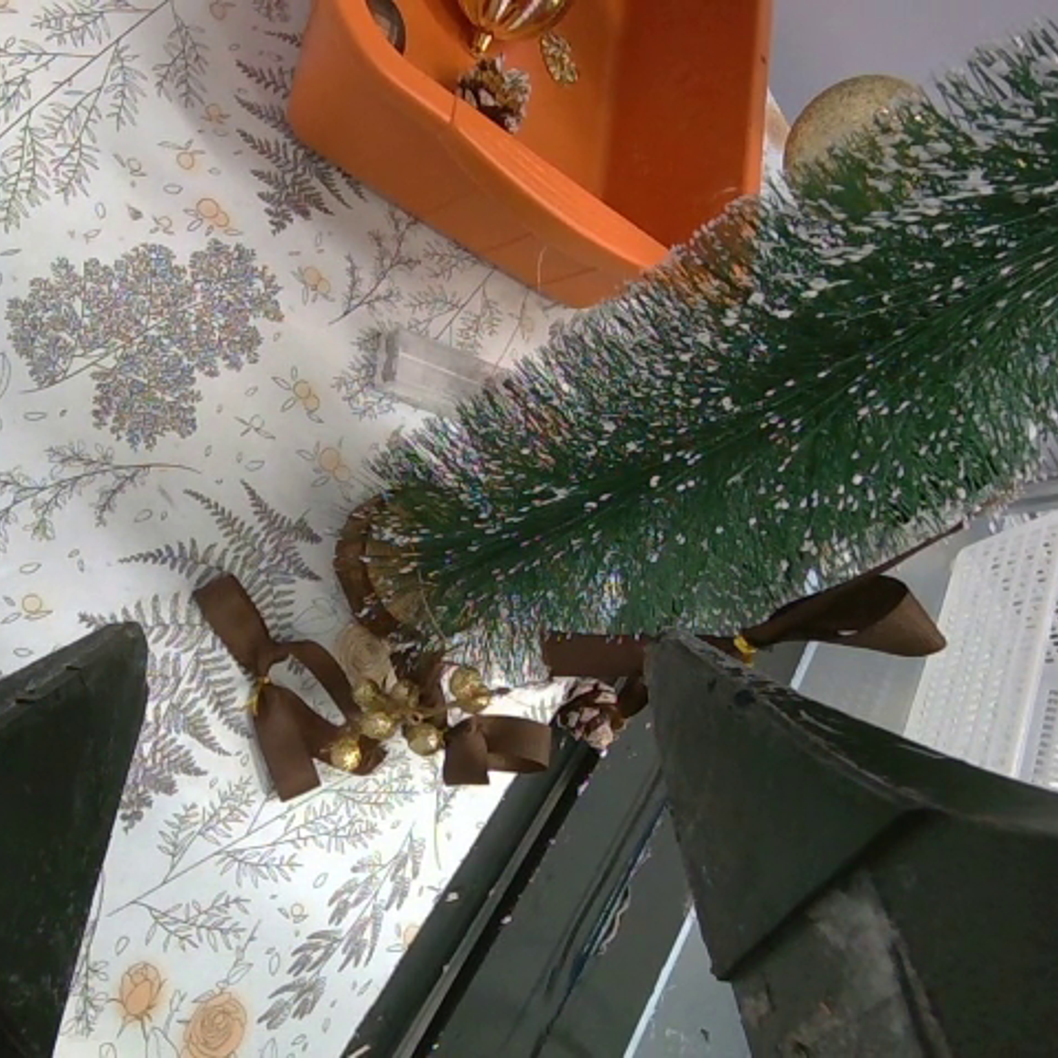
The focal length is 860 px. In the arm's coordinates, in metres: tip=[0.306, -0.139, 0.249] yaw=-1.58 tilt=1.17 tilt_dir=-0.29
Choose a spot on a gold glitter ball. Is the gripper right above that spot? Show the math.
Gold glitter ball: pixel (378, 726)
Where the gripper would land: (61, 690)
Offset right in the image ≈ 0.113 m
Offset up in the image ≈ -0.013 m
Image right, in the arm's axes = (cos(yaw), sin(yaw)) = (cos(-1.58), sin(-1.58)) = (-0.009, -1.000)
Image up, in the arm's axes = (-sin(yaw), cos(yaw)) = (1.000, -0.009)
Move = offset right × image right + offset up × image up = 0.113 × (-0.009, -1.000) + (-0.013) × (1.000, -0.009) = (-0.014, -0.113) m
New position = tip + move = (0.306, -0.139) + (-0.014, -0.113) = (0.292, -0.252) m
Distance to move = √((-0.014)² + (-0.113)²) = 0.114 m
Lined up (within 0.02 m)? 0.114 ≥ 0.02, so no
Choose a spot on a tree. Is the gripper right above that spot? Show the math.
Tree: pixel (856, 362)
Where the gripper would land: (61, 690)
Offset right in the image ≈ 0.083 m
Offset up in the image ≈ 0.059 m
Image right, in the arm's axes = (cos(yaw), sin(yaw)) = (cos(-1.58), sin(-1.58)) = (-0.009, -1.000)
Image up, in the arm's axes = (-sin(yaw), cos(yaw)) = (1.000, -0.009)
Move = offset right × image right + offset up × image up = 0.083 × (-0.009, -1.000) + 0.059 × (1.000, -0.009) = (0.058, -0.084) m
New position = tip + move = (0.306, -0.139) + (0.058, -0.084) = (0.364, -0.223) m
Distance to move = √(0.058² + (-0.084)²) = 0.102 m
Lined up (within 0.02 m)? 0.102 ≥ 0.02, so no
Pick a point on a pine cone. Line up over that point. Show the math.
Pine cone: pixel (494, 89)
Where the gripper would land: (61, 690)
Offset right in the image ≈ 0.185 m
Offset up in the image ≈ 0.331 m
Image right, in the arm's axes = (cos(yaw), sin(yaw)) = (cos(-1.58), sin(-1.58)) = (-0.009, -1.000)
Image up, in the arm's axes = (-sin(yaw), cos(yaw)) = (1.000, -0.009)
Move = offset right × image right + offset up × image up = 0.185 × (-0.009, -1.000) + 0.331 × (1.000, -0.009) = (0.329, -0.188) m
New position = tip + move = (0.306, -0.139) + (0.329, -0.188) = (0.635, -0.327) m
Distance to move = √(0.329² + (-0.188)²) = 0.379 m
Lined up before the move (within 0.02 m)? 0.379 ≥ 0.02, so no
